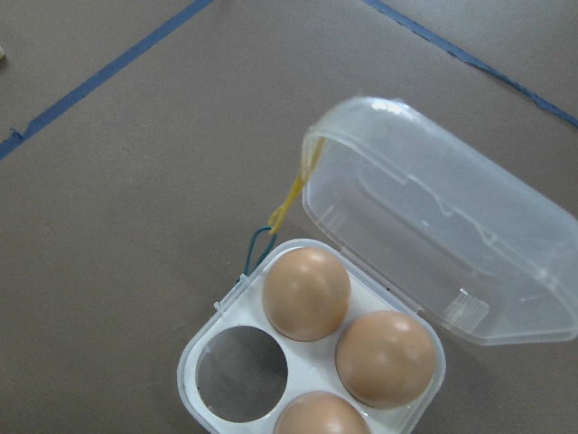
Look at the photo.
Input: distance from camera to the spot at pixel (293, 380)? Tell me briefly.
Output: About 20.4 cm.
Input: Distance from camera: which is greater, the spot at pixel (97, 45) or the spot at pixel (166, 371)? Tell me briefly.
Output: The spot at pixel (97, 45), by depth.
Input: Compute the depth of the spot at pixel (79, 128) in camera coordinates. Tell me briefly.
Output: Estimated at 28.3 cm.
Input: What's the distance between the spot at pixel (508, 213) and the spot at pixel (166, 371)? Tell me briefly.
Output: It's about 18.3 cm.
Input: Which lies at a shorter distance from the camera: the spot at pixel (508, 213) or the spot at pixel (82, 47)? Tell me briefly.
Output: Pretty sure it's the spot at pixel (508, 213).
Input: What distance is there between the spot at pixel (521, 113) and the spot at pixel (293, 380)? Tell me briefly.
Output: 26.0 cm
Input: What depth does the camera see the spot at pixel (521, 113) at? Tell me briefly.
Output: Approximately 31.6 cm.
